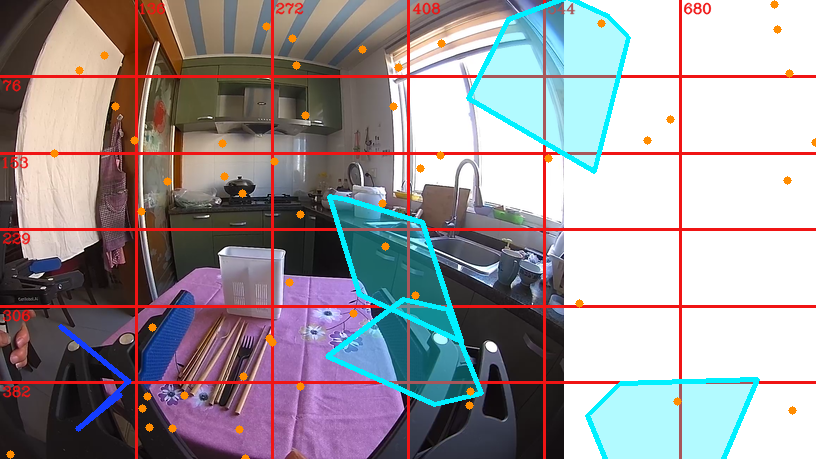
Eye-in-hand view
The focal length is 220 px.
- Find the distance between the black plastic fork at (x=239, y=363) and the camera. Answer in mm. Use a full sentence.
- The estimated depth of the black plastic fork at (x=239, y=363) from the camera is 338 millimetres.
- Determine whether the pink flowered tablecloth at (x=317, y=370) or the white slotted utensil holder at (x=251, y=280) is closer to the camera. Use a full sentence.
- Weighing the pink flowered tablecloth at (x=317, y=370) against the white slotted utensil holder at (x=251, y=280) for camera distance, the nearer is the pink flowered tablecloth.
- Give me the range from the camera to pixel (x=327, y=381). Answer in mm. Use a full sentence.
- From where the picture was taken, pixel (x=327, y=381) is about 300 millimetres away.
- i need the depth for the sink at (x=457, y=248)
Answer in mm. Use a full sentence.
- The sink at (x=457, y=248) sits 828 millimetres from the camera.
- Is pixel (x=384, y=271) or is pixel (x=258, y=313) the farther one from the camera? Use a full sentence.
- Of pixel (x=384, y=271) and pixel (x=258, y=313), the more remote from the camera is pixel (x=384, y=271).
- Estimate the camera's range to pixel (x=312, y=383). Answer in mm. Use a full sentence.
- Measured from the camera, pixel (x=312, y=383) is 295 millimetres away.
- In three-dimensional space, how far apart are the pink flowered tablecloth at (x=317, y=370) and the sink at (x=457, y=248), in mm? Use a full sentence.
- Measured in 3D, the distance from the pink flowered tablecloth at (x=317, y=370) to the sink at (x=457, y=248) is 990 millimetres.
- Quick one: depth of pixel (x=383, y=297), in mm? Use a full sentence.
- The camera depth at pixel (x=383, y=297) is 97 millimetres.
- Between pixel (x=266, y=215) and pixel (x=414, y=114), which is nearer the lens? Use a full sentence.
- In the comparison between pixel (x=414, y=114) and pixel (x=266, y=215), the closer to the camera is pixel (x=414, y=114).
